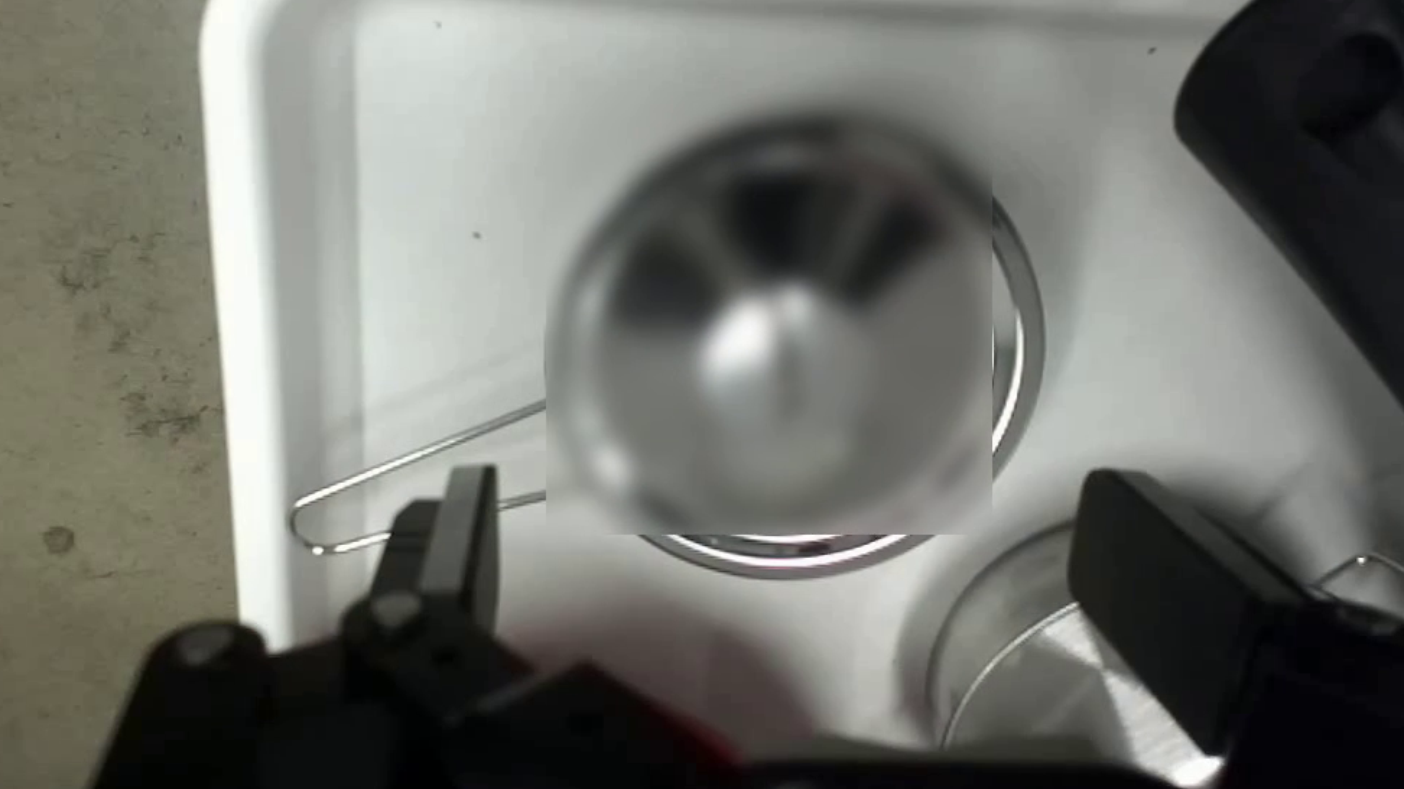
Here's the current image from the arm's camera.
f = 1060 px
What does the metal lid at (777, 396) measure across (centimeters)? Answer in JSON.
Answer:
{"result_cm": 9.0}
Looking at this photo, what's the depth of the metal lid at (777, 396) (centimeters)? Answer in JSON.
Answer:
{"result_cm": 22.2}
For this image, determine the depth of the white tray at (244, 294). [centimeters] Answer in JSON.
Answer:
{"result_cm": 22.4}
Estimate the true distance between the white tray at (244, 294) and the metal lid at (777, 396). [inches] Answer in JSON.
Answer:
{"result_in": 4.5}
